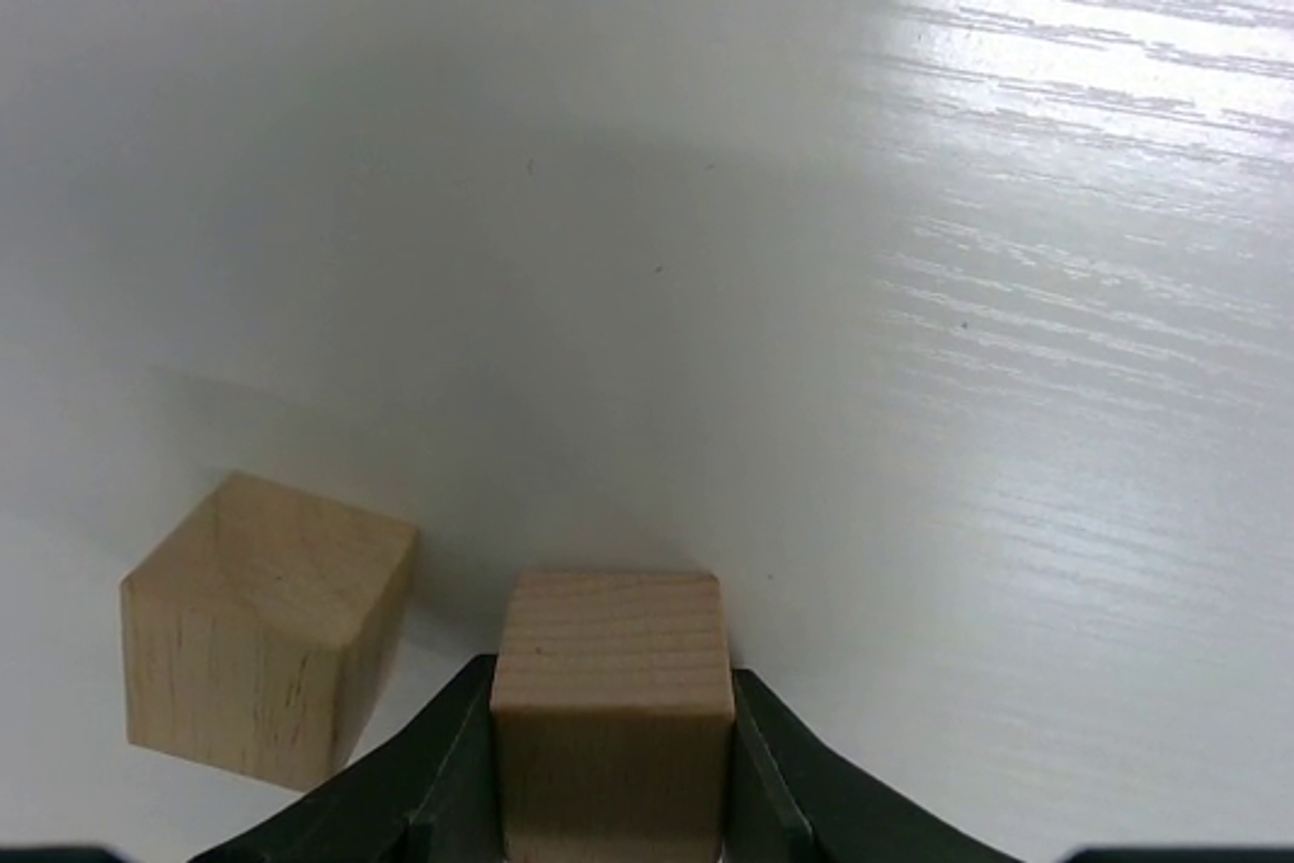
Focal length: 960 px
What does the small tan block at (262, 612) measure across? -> approx. 3.7 cm
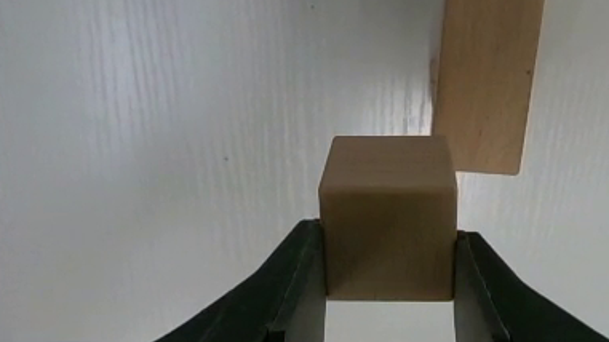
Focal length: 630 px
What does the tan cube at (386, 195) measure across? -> approx. 2.9 cm
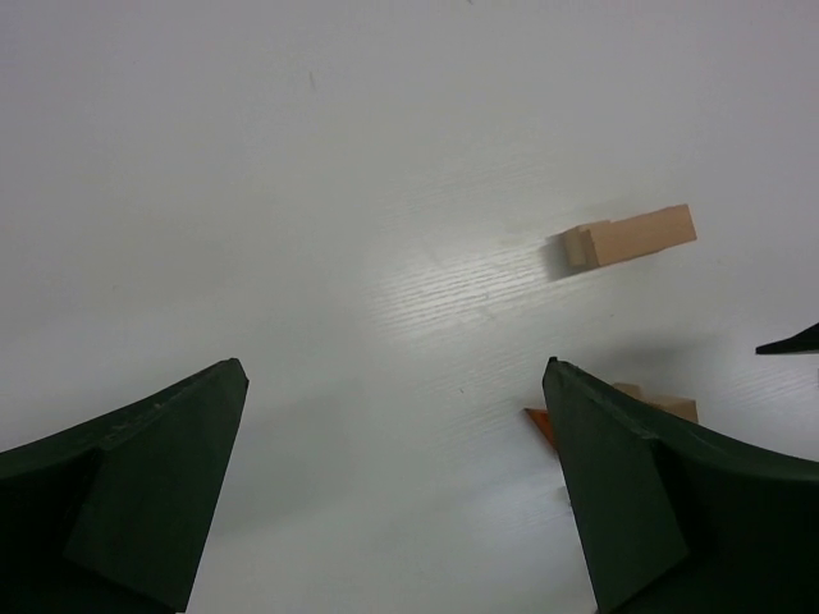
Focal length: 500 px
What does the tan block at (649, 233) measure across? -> approx. 2.9 cm
